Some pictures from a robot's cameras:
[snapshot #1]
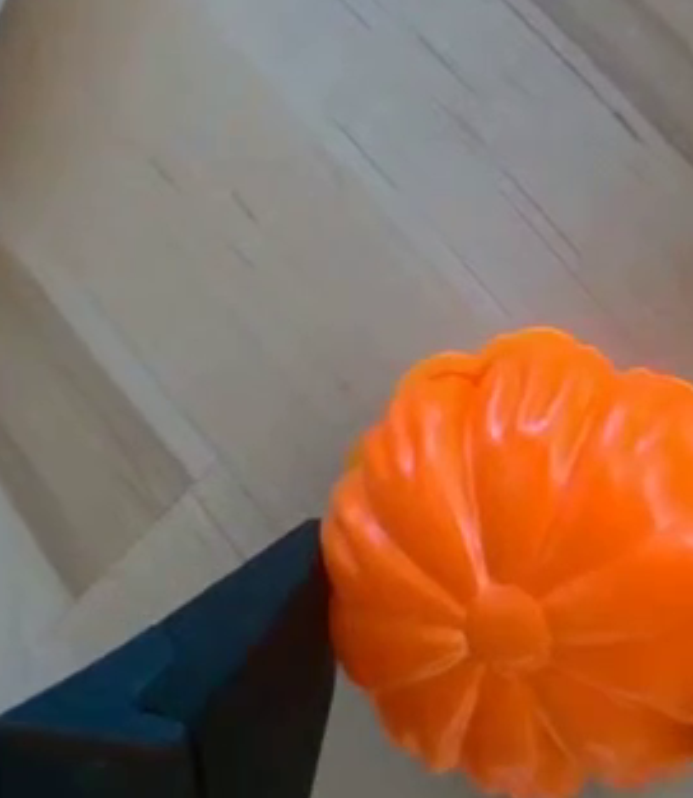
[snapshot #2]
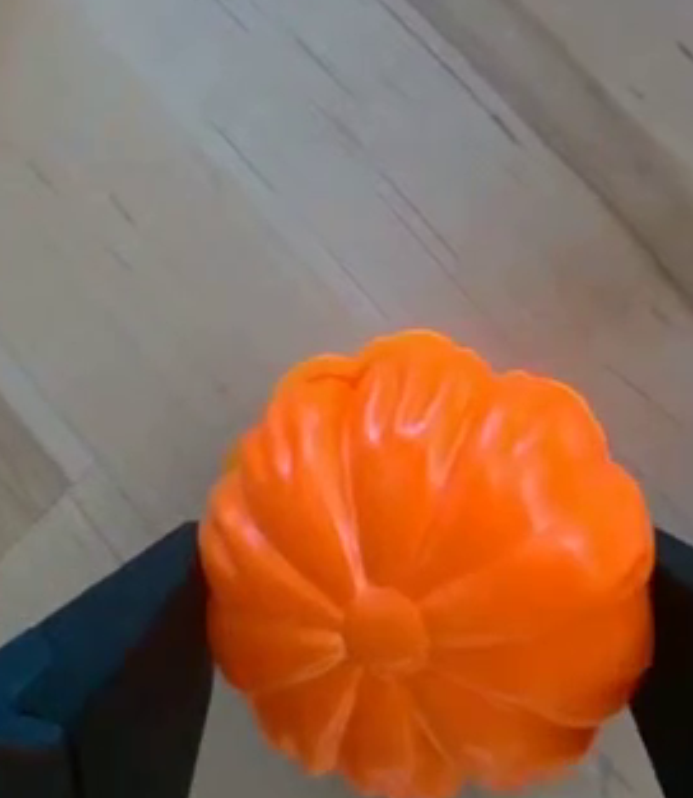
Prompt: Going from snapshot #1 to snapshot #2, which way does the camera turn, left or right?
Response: right

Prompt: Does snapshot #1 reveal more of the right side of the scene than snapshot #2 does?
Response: no

